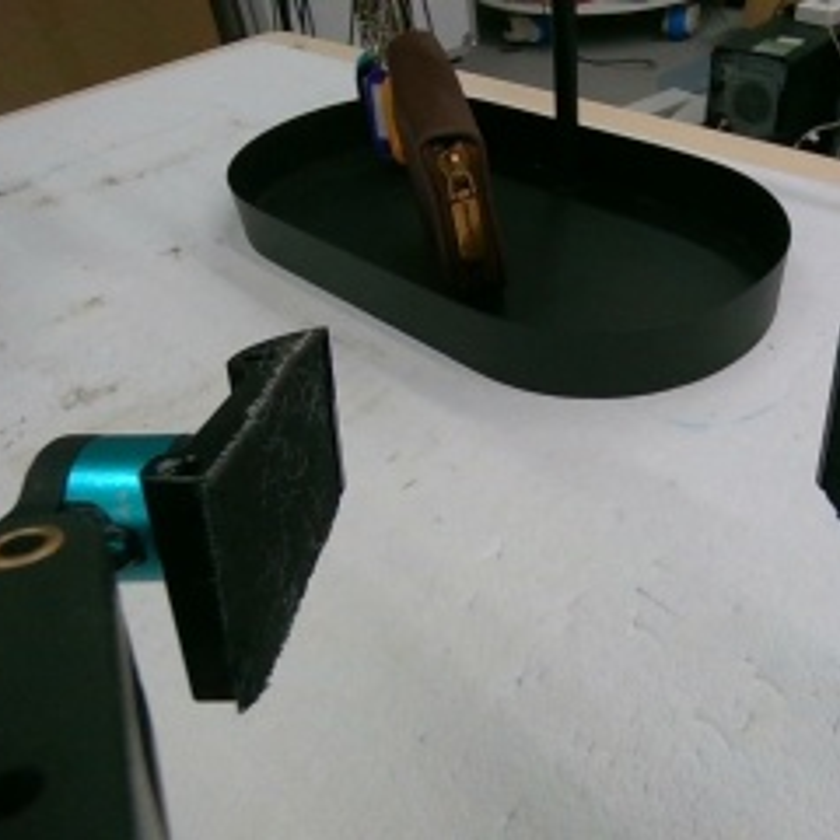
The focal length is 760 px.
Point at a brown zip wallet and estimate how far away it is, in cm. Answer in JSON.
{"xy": [442, 145], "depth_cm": 26.9}
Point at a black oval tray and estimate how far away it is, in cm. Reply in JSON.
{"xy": [649, 246], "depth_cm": 35.6}
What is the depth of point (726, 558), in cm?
22.2
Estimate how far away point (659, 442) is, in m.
0.259
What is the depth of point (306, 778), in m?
0.182
